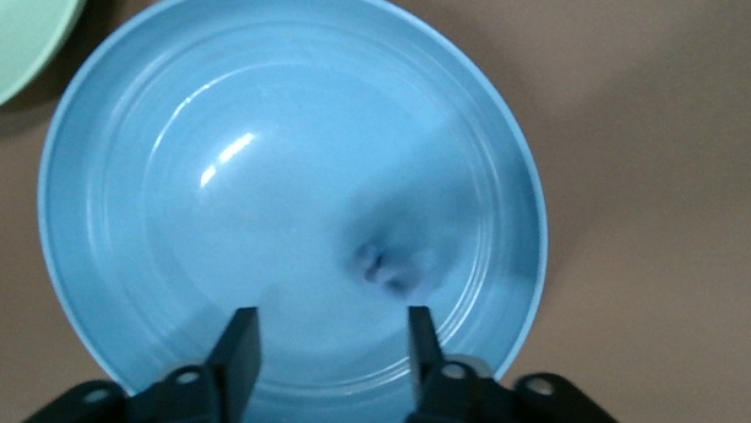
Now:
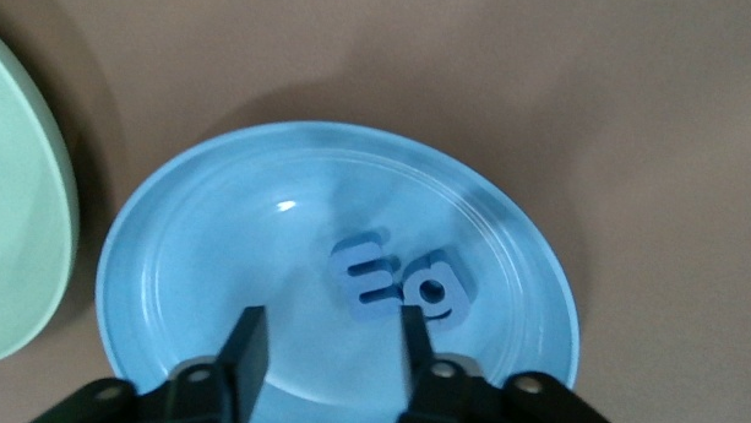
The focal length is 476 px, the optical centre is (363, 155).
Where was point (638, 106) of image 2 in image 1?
[657, 120]
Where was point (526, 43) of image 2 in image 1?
[584, 22]
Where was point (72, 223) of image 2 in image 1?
[75, 11]
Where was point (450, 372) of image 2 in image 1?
on the gripper
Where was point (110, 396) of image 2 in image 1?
on the gripper
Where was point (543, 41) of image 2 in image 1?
[599, 26]
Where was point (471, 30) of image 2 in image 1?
out of view
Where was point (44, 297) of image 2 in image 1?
out of view
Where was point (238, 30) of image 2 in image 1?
out of view
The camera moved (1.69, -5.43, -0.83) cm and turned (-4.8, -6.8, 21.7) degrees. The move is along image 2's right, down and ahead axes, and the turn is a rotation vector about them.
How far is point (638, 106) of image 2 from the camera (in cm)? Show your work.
In image 1: (657, 120)
Lens distortion: small
Without the rotation = (657, 120) rotated by (4.8, 6.8, -21.7) degrees = (701, -54)
Disparity in y = -54 - 106 = -160 px
Pixels from centre = -54 - 155 = -209 px
Depth = (focal length * move down - pixels from centre * move ahead) / disparity = (476 * (-5.43) - (-209) * (-0.83)) / (-160) = (-2584.68 - 173.47) / (-160) = -2758.15 / (-160) = 17.2 cm
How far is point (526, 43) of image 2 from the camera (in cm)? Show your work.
In image 1: (584, 22)
Lens distortion: small
Without the rotation = (584, 22) rotated by (4.8, 6.8, -21.7) degrees = (584, -122)
Disparity in y = -122 - 43 = -165 px
Pixels from centre = -122 - 155 = -277 px
Depth = (focal length * move down - pixels from centre * move ahead) / disparity = (476 * (-5.43) - (-277) * (-0.83)) / (-165) = (-2584.68 - 229.91) / (-165) = -2814.59 / (-165) = 17.1 cm
